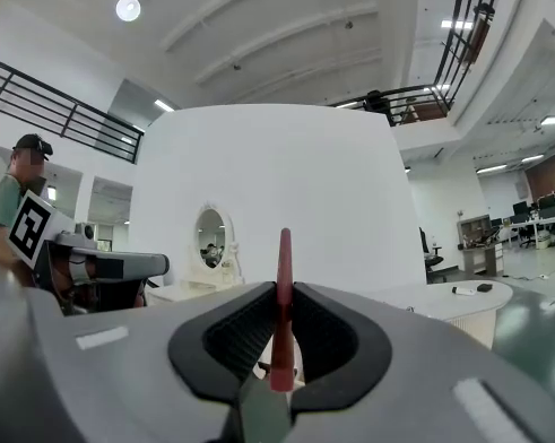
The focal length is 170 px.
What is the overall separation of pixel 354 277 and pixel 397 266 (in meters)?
0.302

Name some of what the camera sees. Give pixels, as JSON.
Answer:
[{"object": "thin red stick", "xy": [284, 258]}, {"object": "table", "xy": [470, 300]}]

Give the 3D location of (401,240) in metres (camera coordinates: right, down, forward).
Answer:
(0.830, 0.141, 0.988)

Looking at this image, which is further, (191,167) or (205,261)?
(191,167)

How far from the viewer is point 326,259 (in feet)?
3.908

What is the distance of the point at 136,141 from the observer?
299.0 cm

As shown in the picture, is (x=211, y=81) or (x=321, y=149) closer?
(x=321, y=149)

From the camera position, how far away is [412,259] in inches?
37.33

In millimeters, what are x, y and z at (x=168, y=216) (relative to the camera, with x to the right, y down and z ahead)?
(-1417, -45, 2049)

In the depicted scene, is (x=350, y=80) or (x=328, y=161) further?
(x=350, y=80)

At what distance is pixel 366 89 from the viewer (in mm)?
4650

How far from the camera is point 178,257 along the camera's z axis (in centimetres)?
188.7

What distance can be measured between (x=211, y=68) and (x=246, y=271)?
19.143 feet

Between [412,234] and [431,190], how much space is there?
3384 millimetres

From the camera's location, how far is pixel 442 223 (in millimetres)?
2855

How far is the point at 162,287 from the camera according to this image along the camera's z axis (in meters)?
1.579

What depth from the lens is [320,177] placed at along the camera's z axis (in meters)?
1.259

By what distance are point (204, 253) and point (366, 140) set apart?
72.46 inches
